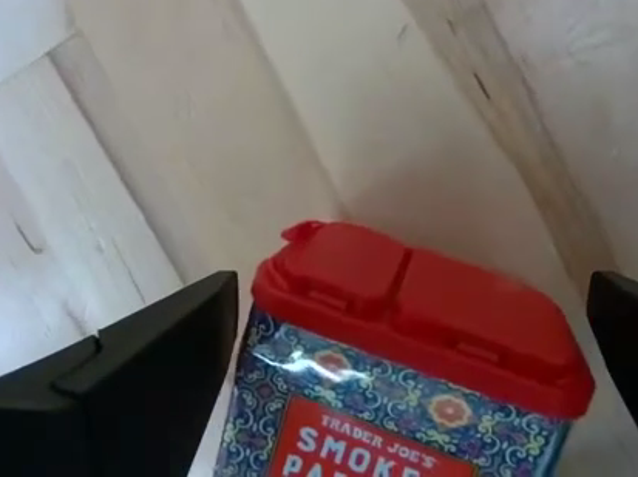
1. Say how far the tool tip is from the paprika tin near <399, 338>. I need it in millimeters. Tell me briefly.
25mm.
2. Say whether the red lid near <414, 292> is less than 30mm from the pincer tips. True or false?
True.
